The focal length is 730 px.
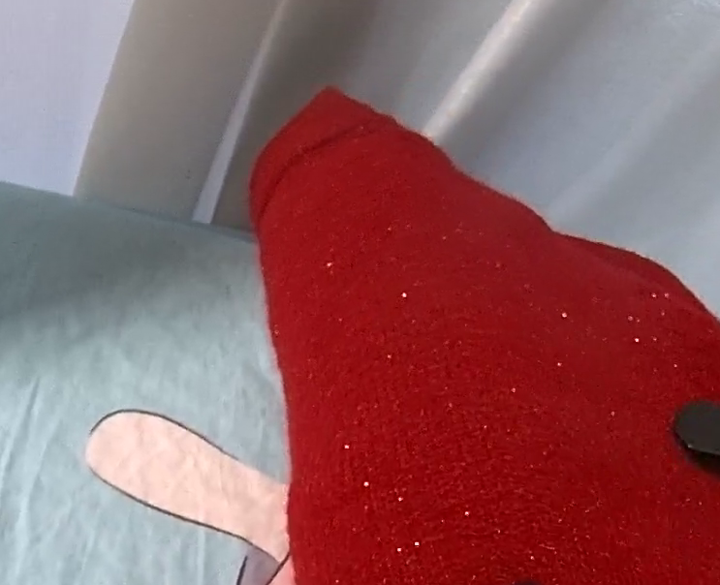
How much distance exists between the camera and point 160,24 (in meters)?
0.324

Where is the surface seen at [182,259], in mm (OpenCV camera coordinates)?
(-78, -16, 315)

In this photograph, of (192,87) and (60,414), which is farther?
(192,87)

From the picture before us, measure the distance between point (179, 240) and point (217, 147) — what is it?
3.32 inches

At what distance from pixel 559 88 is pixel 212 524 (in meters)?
0.300

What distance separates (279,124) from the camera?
0.389m

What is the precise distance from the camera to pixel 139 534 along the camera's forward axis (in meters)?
0.201

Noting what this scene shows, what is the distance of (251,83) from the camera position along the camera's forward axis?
36.5cm

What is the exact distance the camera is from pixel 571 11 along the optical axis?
349mm

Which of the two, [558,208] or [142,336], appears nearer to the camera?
[142,336]

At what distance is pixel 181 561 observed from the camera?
0.652 ft

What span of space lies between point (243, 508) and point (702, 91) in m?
0.358

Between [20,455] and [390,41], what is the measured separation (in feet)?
0.881

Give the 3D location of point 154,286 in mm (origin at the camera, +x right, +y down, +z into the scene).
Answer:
(-85, -4, 294)

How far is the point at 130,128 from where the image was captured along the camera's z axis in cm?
36.2

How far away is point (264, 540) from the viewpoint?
0.214 metres

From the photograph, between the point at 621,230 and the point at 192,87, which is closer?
the point at 192,87

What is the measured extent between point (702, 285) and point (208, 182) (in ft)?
1.184

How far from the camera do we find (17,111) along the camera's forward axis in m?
0.342

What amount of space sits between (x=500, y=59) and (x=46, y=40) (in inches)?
8.94

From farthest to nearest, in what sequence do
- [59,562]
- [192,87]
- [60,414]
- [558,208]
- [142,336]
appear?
[558,208]
[192,87]
[142,336]
[60,414]
[59,562]

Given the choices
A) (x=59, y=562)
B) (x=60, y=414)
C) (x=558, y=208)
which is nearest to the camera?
(x=59, y=562)

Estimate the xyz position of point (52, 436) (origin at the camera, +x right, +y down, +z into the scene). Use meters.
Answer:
(-0.100, 0.044, 0.218)
